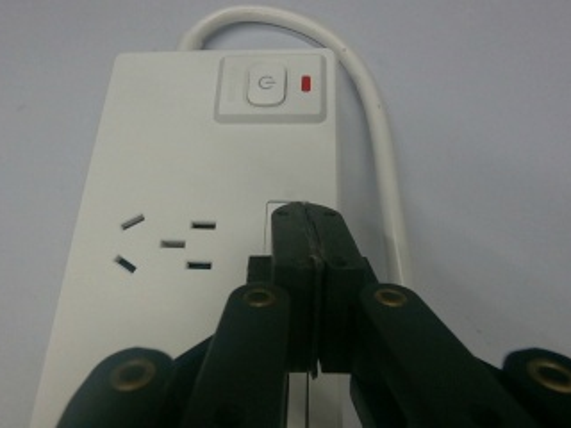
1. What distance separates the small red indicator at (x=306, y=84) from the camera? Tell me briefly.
Roughly 13.3 centimetres.
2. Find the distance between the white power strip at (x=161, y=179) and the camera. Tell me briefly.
Close to 12.7 centimetres.
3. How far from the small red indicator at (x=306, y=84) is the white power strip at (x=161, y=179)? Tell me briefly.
Looks like 5.9 centimetres.
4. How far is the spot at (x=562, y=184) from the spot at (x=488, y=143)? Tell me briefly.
Best guess: 2.9 centimetres.
